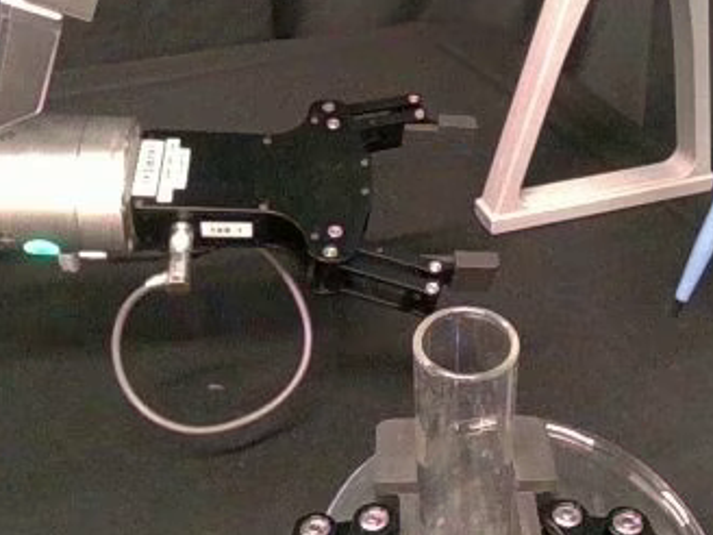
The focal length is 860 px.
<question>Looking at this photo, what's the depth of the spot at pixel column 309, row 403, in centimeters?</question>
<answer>41.2 cm</answer>
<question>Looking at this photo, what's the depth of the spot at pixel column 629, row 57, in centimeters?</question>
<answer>85.7 cm</answer>
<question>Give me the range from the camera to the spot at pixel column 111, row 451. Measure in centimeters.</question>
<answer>39.2 cm</answer>
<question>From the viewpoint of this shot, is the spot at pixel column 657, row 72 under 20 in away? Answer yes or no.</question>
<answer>no</answer>
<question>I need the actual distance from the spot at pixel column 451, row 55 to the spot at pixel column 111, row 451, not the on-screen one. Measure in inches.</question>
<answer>19.1 in</answer>
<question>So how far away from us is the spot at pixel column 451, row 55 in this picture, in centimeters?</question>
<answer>74.8 cm</answer>
